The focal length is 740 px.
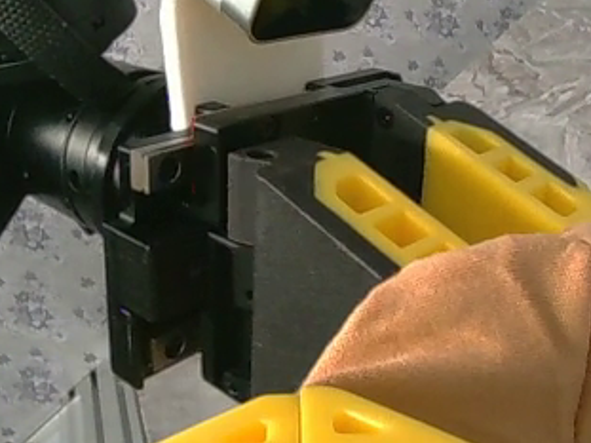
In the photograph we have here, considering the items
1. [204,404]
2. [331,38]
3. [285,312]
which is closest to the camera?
[285,312]

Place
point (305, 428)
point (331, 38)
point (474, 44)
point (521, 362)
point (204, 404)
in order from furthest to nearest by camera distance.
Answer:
point (474, 44)
point (331, 38)
point (204, 404)
point (521, 362)
point (305, 428)

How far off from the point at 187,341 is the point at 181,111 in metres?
0.057

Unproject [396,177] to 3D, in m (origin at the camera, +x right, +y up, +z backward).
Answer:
(0.026, 0.011, -0.191)

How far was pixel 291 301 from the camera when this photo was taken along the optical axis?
149 millimetres

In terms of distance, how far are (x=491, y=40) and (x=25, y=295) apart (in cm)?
56.1

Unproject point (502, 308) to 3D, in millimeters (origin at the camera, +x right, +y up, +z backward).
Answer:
(29, -12, -107)

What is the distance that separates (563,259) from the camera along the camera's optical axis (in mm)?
113

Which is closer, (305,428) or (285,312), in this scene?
(305,428)

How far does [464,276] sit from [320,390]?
31 millimetres

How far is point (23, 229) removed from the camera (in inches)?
28.37

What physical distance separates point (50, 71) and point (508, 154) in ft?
0.398

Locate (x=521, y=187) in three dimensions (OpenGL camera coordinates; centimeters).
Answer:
(5.2, 0.8, -17.1)

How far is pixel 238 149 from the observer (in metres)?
0.163

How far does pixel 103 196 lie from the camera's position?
199 millimetres

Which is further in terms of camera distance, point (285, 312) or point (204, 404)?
point (204, 404)

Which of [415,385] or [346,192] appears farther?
[346,192]

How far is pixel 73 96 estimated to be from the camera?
208 mm

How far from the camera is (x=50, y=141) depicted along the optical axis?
21.4cm

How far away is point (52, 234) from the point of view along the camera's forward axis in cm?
73.1

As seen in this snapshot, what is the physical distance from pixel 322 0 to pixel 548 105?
19.06 inches

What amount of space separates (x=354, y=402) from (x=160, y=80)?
0.147m

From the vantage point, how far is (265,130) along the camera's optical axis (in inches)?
6.66
